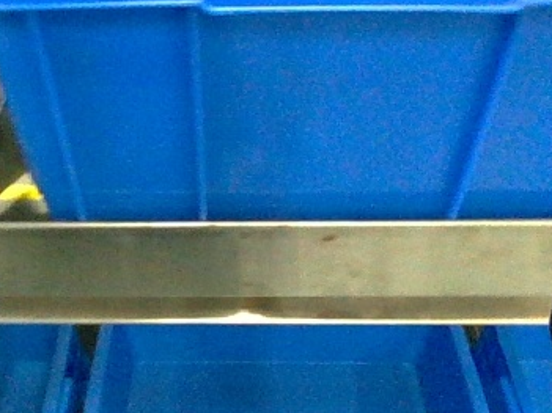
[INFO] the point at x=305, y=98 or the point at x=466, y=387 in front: point at x=305, y=98
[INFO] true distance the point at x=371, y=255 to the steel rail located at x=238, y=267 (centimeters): 6.7
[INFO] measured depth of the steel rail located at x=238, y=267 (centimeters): 32.1
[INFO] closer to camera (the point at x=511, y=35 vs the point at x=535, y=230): point at x=511, y=35
